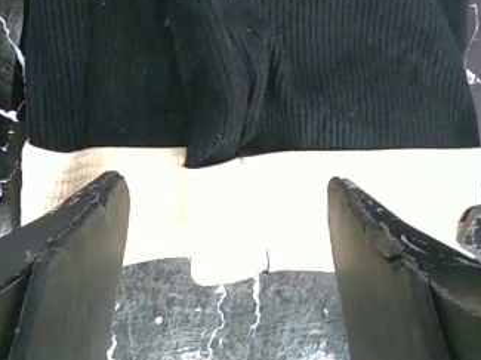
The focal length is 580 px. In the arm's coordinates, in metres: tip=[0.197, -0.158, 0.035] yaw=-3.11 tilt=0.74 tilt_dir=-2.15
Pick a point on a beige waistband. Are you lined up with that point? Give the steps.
Beige waistband: at (243, 217)
Going straight down, the gripper lands at: (221, 183)
Error right in the image ≈ 0.006 m
Error up in the image ≈ -0.010 m
Image right, in the arm's axes = (cos(yaw), sin(yaw)) = (cos(-3.11), sin(-3.11)) = (-1.000, -0.032)
Image up, in the arm's axes = (-sin(yaw), cos(yaw)) = (0.032, -1.000)
Move = error right · image right + error up · image up = 0.006 · (-1.000, -0.032) + (-0.010) · (0.032, -1.000) = (-0.006, 0.010) m
Target = tip + move = (0.197, -0.158) + (-0.006, 0.010) = (0.191, -0.148) m
Length of the move = √((-0.006)² + 0.010²) = 0.012 m
Lined up (within 0.02 m)? 0.012 < 0.02, so yes
